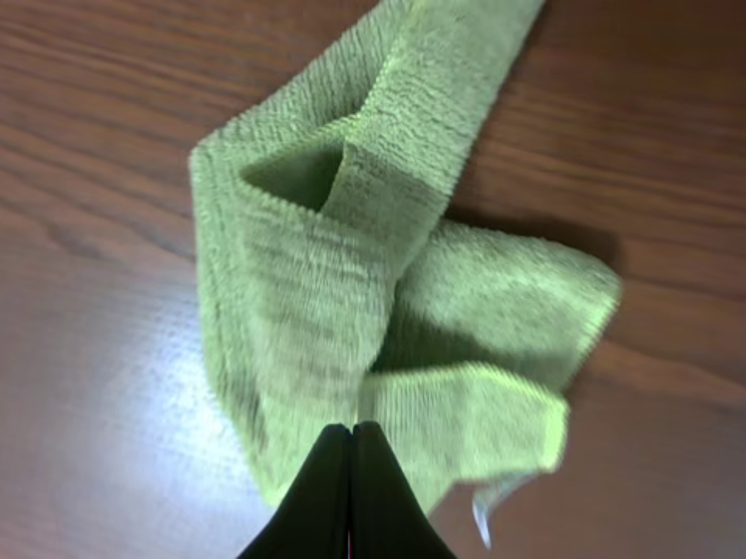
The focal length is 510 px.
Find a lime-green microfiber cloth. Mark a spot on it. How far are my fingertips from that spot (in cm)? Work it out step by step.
Where the fingertips would meet: at (347, 462), depth ≈ 9.5 cm
Lime-green microfiber cloth: at (457, 305), depth ≈ 20.4 cm
Forward = object depth - fingertip depth = 20.4 - 9.5 = 10.9 cm
Right of the fingertips ≈ 4.4 cm
Down from the fingertips ≈ -2.4 cm
Total distance = √(forward² + right² + down²) = √(10.9² + 4.4² + (-2.4)²) = 12.0 cm
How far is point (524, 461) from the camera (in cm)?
19.6
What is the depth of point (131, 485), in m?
0.255
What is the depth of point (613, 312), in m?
0.210
